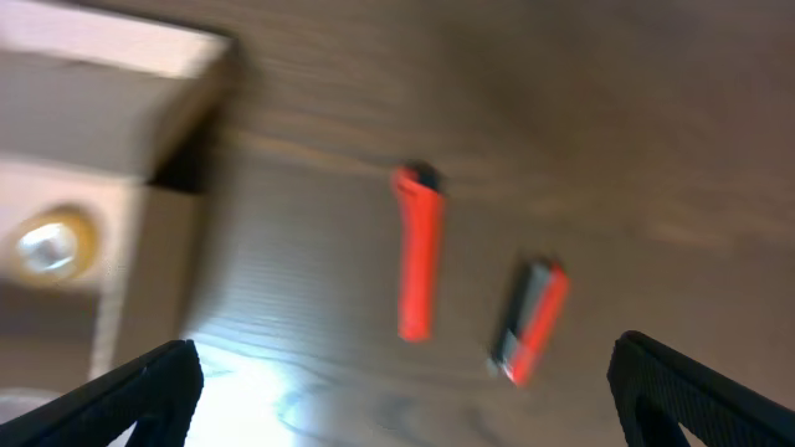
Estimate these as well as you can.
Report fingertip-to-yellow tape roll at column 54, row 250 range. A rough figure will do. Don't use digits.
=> thirty-six centimetres
